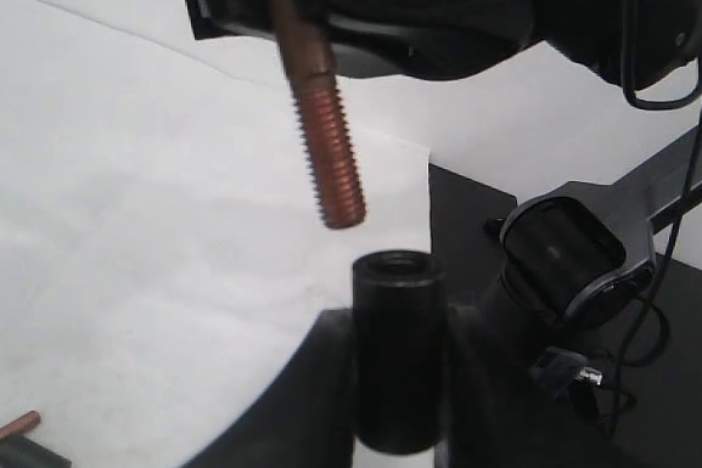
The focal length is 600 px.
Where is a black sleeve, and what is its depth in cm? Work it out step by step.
Location: (398, 349)
Edge pixels: (399, 249), (399, 455)
Size in pixels = 455 - 249 = 206 px
Physical size ≈ 3.5 cm
Depth = focal length · physical size / size in pixels = 600 · 3.5 / 206 = 10.2 cm
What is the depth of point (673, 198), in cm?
41.4
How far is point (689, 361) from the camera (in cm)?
62.8
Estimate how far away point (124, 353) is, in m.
0.40
